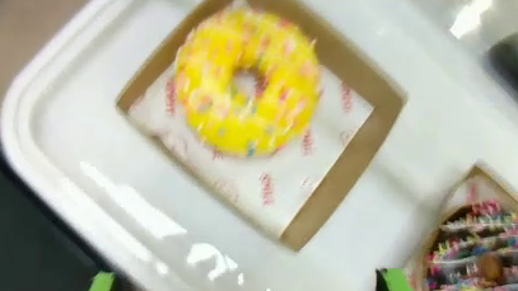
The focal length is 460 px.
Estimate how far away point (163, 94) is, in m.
0.290
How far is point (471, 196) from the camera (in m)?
0.302
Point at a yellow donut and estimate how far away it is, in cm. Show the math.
Pixel: (241, 125)
Endpoints: (242, 155), (251, 10)
Span in the image = sqrt((251 - 242)**2 + (155 - 10)**2) = 145 px
Actual span ~ 9.2 cm
Distance from the camera = focal length * actual span / span in the image = 460 * 9.2 / 145 = 29.2 cm
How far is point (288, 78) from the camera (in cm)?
28.4
